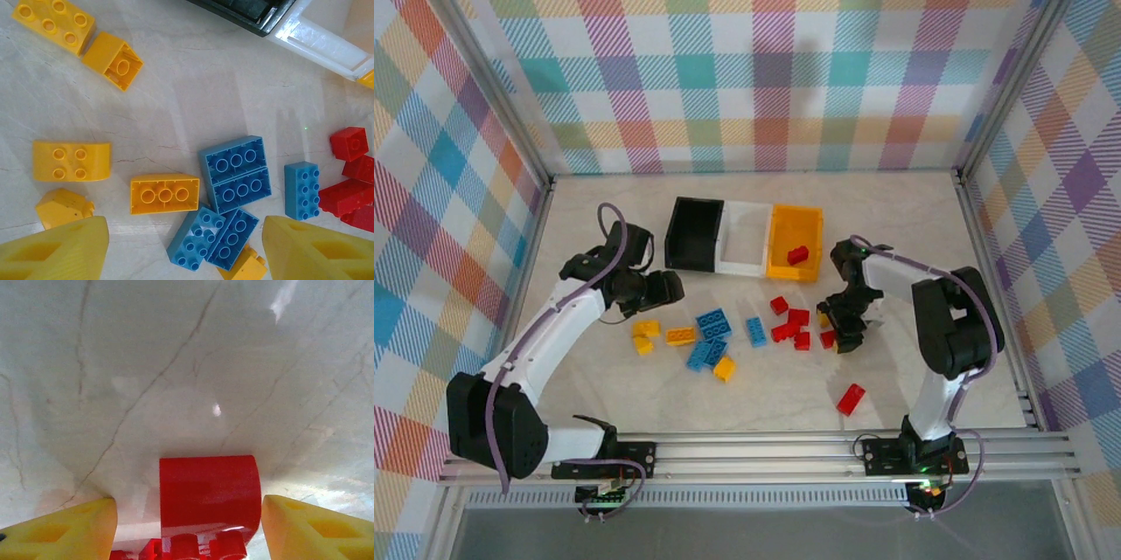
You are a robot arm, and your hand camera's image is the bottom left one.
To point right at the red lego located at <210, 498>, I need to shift one centimetre right and two centimetres up.
